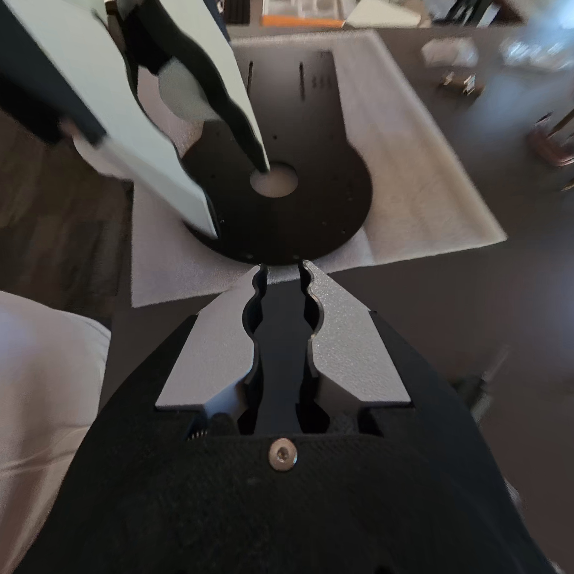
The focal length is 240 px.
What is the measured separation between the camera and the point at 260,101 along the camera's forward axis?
9.28 inches

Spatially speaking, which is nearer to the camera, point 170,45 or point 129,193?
point 170,45

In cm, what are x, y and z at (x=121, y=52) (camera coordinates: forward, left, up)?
(9.3, 6.4, 9.0)

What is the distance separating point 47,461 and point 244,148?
0.754ft

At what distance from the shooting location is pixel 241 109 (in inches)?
5.42

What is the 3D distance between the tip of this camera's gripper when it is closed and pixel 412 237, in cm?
11.0

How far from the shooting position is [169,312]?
0.524ft

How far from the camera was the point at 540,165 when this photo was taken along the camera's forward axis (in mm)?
229

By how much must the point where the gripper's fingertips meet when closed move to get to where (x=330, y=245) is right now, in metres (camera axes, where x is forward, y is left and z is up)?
(0.022, -0.033, 0.017)

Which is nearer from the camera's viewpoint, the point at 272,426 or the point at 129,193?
the point at 272,426

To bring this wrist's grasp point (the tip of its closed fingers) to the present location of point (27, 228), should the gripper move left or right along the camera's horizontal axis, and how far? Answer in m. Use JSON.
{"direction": "left", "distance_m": 1.478}

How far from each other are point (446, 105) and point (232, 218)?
0.27 metres

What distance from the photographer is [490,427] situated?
0.469ft

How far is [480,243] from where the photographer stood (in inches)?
7.52

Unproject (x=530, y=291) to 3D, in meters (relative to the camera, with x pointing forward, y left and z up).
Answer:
(0.178, -0.180, -0.003)

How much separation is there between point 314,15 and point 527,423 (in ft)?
4.28

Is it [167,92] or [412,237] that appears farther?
[412,237]

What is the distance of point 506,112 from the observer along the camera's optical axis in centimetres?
25.7

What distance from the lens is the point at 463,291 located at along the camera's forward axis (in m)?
0.18

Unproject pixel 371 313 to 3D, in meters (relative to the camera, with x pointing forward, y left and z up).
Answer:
(0.095, -0.033, -0.010)

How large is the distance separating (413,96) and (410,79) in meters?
0.04

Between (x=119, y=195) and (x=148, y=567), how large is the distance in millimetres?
1871

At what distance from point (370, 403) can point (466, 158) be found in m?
0.27

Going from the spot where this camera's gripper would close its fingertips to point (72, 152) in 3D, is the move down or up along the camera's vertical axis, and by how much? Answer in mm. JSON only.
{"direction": "up", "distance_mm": 884}

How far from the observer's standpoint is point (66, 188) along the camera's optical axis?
149.2cm

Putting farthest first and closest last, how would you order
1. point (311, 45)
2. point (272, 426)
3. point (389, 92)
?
point (311, 45) > point (389, 92) > point (272, 426)

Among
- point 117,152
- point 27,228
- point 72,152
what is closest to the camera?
point 117,152
